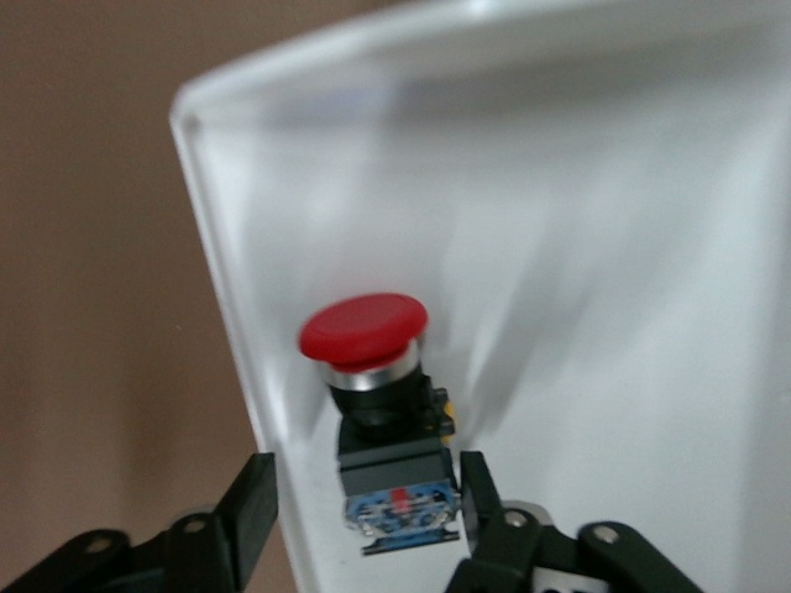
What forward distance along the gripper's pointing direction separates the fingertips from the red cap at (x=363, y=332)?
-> 1.7cm
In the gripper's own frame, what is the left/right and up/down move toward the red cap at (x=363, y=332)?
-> 0.2cm left and 4.5cm up
